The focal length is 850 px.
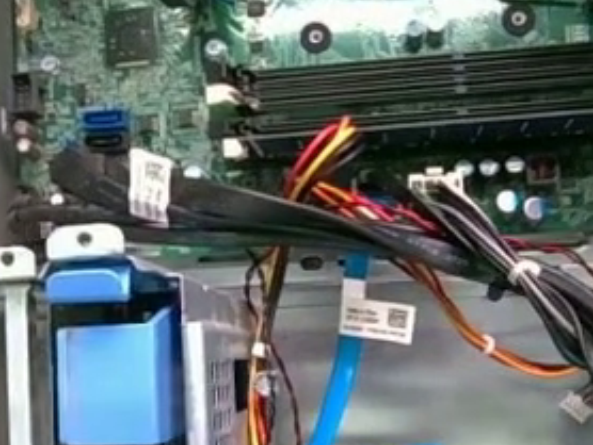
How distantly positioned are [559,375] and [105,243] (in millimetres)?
185

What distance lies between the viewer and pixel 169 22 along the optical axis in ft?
1.111

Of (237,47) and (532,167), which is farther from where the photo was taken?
(237,47)

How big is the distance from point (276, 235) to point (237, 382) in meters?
0.046

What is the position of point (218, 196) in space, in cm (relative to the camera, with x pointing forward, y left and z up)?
(25.0, 2.3, 0.7)

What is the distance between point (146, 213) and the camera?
0.259 m

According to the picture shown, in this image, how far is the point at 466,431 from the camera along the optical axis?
0.320 metres

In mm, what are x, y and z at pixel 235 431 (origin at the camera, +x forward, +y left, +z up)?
(232, 17, -58)

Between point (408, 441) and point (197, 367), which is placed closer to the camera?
point (197, 367)

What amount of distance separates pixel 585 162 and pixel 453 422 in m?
0.108

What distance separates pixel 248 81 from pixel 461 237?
4.28 inches

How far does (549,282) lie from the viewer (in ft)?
0.817

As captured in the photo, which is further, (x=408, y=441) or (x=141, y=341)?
(x=408, y=441)

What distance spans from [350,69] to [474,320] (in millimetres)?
105

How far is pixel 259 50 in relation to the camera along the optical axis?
33.2cm

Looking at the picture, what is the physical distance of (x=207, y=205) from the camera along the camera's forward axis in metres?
0.252

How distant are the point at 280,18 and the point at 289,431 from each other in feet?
0.514

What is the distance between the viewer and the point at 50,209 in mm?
279

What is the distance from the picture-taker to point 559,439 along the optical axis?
31.6cm

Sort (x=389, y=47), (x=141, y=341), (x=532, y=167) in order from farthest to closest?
(x=389, y=47), (x=532, y=167), (x=141, y=341)

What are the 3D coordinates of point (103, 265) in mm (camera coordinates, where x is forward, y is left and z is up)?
(183, 42, -9)

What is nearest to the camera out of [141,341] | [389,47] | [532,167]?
[141,341]

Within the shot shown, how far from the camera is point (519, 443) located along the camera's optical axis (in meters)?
0.317
